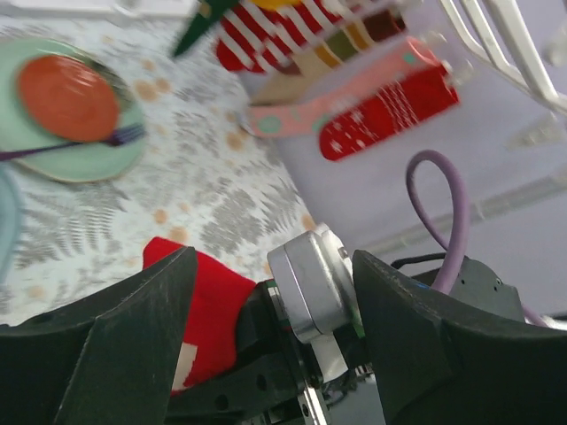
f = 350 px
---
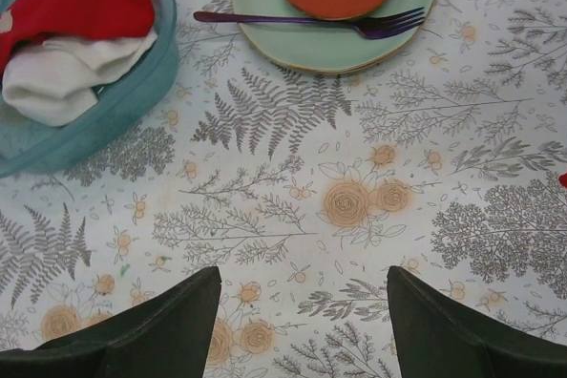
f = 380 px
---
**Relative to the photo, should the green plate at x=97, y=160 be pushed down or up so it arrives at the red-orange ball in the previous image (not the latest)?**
Up.

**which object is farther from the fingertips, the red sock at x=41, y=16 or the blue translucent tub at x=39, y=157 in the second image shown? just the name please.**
The red sock.

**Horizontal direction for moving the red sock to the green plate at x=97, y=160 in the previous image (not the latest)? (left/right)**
Left.

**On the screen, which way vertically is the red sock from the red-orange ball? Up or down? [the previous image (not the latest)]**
Down.

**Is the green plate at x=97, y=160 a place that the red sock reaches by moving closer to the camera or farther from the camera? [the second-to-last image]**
Farther.

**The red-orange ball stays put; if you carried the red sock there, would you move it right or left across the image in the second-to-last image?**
Left.

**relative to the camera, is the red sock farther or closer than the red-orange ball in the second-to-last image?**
Closer.

